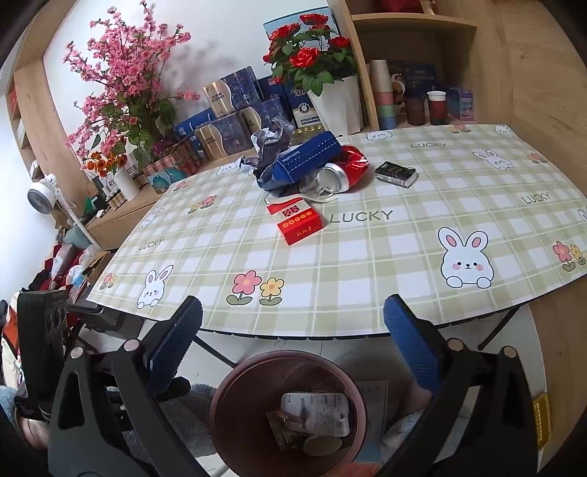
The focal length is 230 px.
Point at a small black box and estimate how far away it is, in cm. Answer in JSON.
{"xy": [396, 174], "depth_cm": 33.8}
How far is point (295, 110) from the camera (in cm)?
83.3
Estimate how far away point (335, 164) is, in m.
0.34
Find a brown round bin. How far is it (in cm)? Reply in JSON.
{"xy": [256, 400], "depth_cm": 38.5}
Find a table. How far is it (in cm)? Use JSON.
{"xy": [403, 239], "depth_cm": 26.2}
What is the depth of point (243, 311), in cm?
25.7
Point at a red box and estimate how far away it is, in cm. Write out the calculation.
Location: (297, 218)
Opposite edges: (278, 226), (312, 208)
Size in the image = √((312 - 278)² + (226 - 208)²) = 38 px
Actual size ≈ 5.6 cm
Distance from the camera = focal length · actual size / size in the image = 230 · 5.6 / 38 = 33.9 cm
